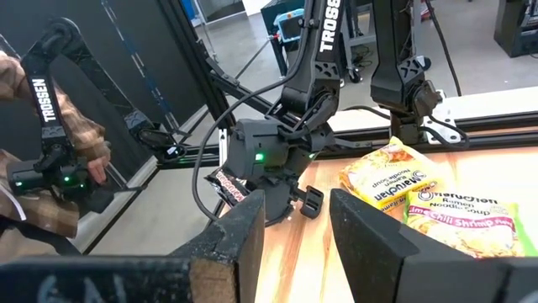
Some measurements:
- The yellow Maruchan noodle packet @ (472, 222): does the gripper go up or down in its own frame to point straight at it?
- down
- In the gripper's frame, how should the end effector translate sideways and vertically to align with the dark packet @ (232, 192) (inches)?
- left by 2.5 inches; down by 5.1 inches
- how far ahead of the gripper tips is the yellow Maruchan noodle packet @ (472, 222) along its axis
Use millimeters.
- about 194 millimeters
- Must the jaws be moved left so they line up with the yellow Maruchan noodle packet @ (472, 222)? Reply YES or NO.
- NO
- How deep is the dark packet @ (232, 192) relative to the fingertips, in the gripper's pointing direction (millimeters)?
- about 243 millimeters
